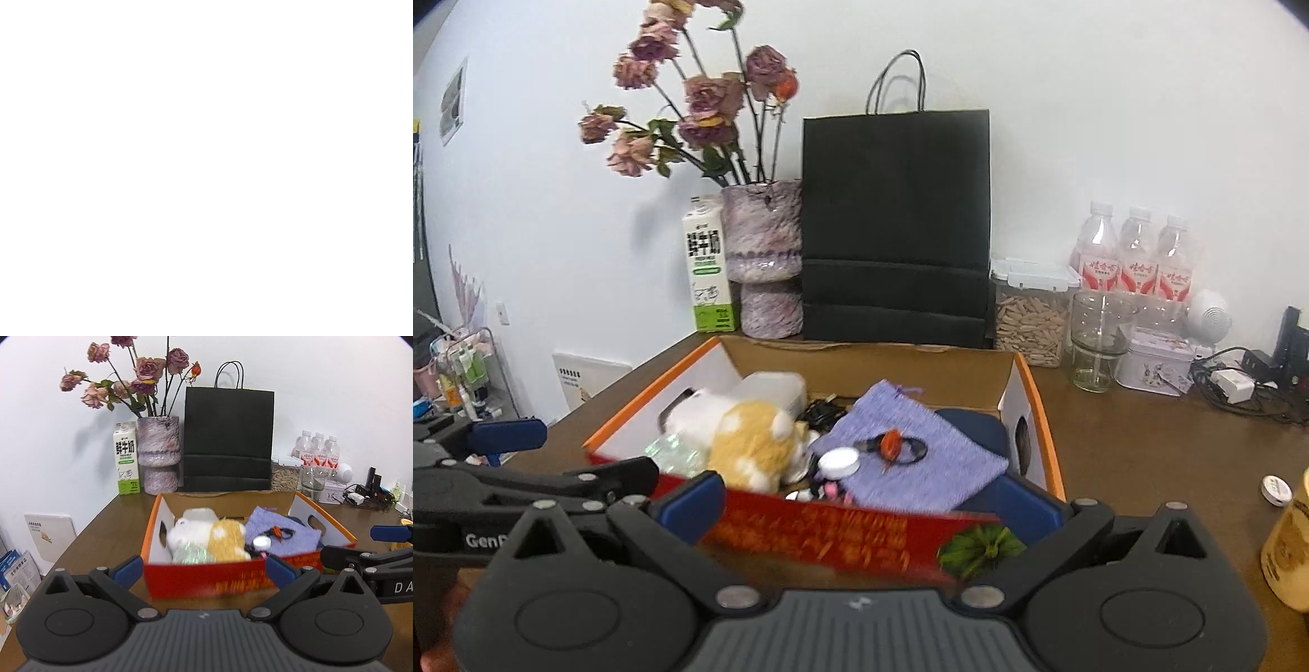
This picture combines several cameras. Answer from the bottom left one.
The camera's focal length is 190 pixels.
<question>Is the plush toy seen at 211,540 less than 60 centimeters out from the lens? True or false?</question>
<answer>true</answer>
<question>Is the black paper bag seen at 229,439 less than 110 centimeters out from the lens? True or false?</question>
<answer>true</answer>
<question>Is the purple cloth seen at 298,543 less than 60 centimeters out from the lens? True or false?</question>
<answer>true</answer>
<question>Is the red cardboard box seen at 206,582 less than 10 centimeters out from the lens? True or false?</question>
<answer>false</answer>
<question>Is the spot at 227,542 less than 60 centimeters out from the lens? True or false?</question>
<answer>true</answer>
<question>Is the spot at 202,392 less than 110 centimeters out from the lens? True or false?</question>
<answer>true</answer>
